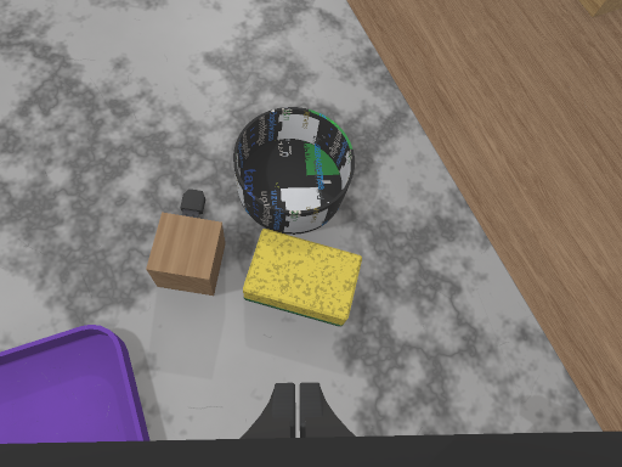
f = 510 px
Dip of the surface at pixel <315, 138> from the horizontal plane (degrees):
87
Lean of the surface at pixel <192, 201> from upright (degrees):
90
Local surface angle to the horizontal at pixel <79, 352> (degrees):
0
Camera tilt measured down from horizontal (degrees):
67
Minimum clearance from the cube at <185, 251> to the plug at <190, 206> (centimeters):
1.4
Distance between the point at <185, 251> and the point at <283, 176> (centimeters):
12.8
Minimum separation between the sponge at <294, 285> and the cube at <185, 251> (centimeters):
2.5
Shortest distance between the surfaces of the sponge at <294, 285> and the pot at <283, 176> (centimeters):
0.9
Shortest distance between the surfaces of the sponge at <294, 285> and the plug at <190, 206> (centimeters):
5.9
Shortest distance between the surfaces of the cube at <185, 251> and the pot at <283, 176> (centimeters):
3.2
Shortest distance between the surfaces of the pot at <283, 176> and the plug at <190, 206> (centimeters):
3.0
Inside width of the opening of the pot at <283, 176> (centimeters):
9.8
